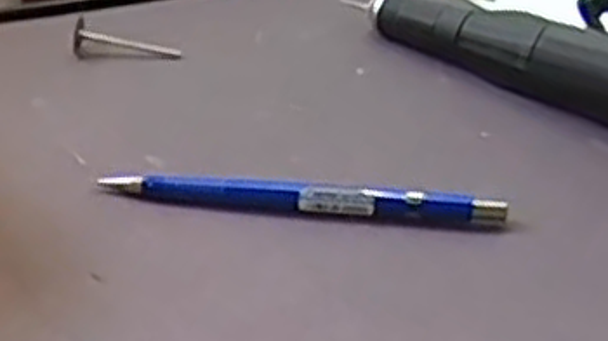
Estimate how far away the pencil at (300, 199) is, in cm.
35.1
